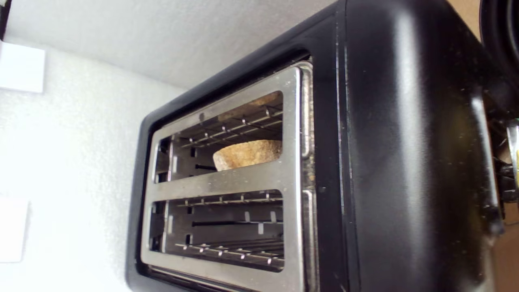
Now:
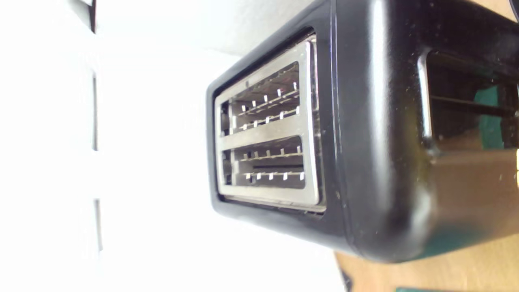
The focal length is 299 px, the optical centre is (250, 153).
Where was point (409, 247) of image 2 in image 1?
out of view
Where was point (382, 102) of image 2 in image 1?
[424, 153]
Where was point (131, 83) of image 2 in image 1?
[39, 104]
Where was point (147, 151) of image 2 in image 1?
[46, 195]
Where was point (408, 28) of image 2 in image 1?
[454, 55]
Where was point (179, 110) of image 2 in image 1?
[101, 144]
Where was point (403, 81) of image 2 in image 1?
[453, 125]
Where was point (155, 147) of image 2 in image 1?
[59, 190]
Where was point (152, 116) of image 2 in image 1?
[61, 149]
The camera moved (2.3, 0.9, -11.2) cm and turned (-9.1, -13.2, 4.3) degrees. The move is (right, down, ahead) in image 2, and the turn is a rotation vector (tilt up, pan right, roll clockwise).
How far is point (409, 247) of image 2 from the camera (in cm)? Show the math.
Match in image 1: out of view, so can't triangulate
Estimated depth ≈ 25.5 cm
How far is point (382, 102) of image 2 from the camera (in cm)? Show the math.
Match in image 1: (424, 153)
Lens distortion: small
Without the rotation = (424, 153) rotated by (9.1, 13.2, -4.3) degrees = (535, 81)
Disparity in x = 535 - 382 = 153 px
Pixels from centre = 535 - 250 = 285 px
Depth = (focal length · move right - pixels from centre · move ahead) / disparity = (299 · 2.3 - 285 · (-11.2)) / 153 = (687.7 - (-3192)) / 153 = 3879.7 / 153 = 25.4 cm
